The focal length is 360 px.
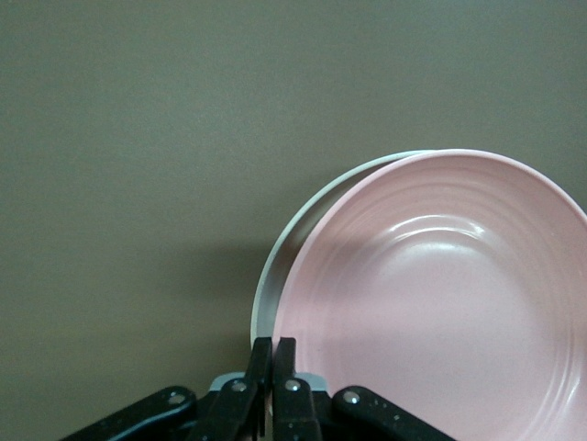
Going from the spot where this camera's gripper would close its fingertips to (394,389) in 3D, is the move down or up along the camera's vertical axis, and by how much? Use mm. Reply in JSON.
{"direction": "down", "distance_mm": 26}

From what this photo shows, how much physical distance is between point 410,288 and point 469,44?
0.494ft

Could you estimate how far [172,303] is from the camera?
0.22 m

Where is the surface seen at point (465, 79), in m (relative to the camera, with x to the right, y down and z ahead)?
(0.103, -0.088, 0.215)

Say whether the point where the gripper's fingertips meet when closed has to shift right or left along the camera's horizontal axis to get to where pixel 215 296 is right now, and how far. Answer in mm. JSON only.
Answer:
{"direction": "left", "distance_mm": 40}

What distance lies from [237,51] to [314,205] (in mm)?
100

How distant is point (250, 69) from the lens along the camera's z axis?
8.15 inches

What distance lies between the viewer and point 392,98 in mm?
213

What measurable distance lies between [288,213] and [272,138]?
46 mm

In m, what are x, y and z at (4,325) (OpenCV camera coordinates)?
(-0.176, 0.061, 0.213)

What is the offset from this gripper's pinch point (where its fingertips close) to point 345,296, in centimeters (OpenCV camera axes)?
(3.6, -2.5, 2.1)

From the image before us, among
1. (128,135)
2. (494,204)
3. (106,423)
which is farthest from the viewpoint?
(128,135)

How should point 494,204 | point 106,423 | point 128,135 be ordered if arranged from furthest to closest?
point 128,135, point 494,204, point 106,423

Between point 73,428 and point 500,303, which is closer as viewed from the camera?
point 500,303

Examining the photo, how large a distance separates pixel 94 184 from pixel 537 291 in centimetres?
26.0

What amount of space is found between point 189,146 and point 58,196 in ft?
0.27

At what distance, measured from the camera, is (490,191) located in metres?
0.18

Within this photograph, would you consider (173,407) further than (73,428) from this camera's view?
No

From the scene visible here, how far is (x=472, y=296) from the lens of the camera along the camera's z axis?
197 mm

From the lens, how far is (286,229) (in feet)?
0.68

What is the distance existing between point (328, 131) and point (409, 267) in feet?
0.30

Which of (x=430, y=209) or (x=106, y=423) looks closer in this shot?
(x=106, y=423)

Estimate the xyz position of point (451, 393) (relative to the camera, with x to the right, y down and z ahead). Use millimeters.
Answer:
(86, 94, 196)

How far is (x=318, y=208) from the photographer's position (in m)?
0.21

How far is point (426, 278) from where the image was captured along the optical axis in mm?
193

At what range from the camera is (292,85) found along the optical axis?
0.686ft

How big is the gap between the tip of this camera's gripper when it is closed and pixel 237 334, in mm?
63
